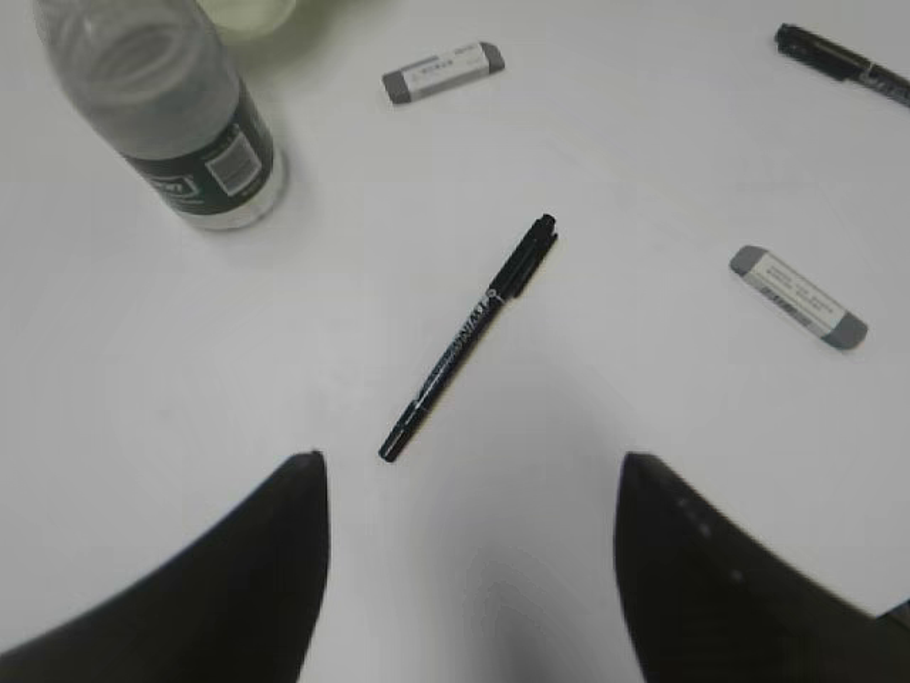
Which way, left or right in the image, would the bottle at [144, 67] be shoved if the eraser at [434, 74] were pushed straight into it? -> left
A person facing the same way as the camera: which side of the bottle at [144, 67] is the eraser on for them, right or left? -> right
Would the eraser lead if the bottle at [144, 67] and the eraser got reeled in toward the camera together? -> no
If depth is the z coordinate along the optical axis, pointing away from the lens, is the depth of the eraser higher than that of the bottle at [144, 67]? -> yes
